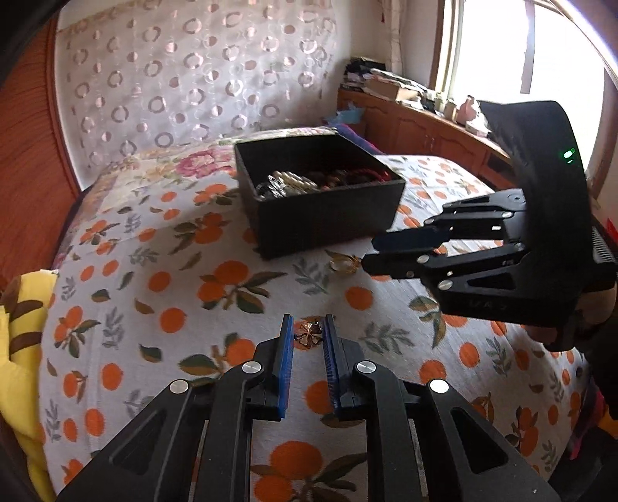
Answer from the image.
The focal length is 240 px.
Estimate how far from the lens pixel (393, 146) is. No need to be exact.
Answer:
~154cm.
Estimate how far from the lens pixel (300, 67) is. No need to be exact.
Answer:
~150cm.
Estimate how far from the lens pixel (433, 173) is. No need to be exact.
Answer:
~34cm.
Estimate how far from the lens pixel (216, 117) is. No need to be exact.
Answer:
~158cm.
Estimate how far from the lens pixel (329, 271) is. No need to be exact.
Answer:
~18cm.
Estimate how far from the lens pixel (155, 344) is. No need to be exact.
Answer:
~13cm.
